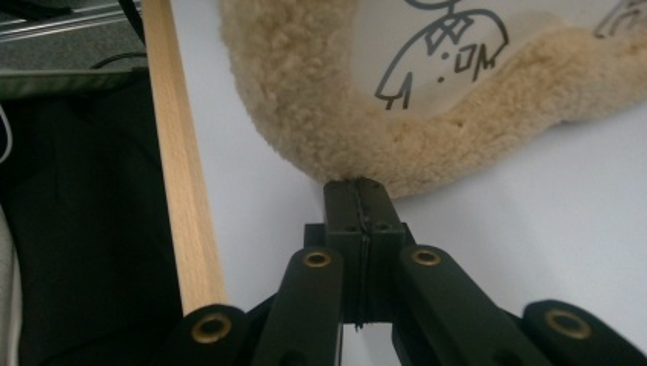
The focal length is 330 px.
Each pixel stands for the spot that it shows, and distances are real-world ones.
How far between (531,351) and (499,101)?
0.106m

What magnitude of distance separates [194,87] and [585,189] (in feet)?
0.618

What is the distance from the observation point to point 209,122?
0.498 feet

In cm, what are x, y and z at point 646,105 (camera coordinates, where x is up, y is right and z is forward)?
(3.9, 16.6, 16.9)

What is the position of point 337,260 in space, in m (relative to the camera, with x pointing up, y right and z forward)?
(-0.017, 0.003, 0.071)

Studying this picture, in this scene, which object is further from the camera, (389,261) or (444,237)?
(444,237)

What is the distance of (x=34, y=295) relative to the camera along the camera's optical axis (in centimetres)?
19.5

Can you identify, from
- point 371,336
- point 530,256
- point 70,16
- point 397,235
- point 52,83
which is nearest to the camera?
point 397,235

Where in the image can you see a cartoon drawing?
(444, 46)

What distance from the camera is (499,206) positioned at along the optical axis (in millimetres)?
147

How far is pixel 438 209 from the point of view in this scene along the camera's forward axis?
13.7cm

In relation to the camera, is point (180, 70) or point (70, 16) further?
point (70, 16)

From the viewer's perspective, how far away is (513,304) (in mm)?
129

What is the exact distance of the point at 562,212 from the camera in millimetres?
147

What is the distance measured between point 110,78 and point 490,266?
1.113 feet

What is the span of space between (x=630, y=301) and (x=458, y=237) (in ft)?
0.236

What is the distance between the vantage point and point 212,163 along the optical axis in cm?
14.4

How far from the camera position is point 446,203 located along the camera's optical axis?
0.456 ft
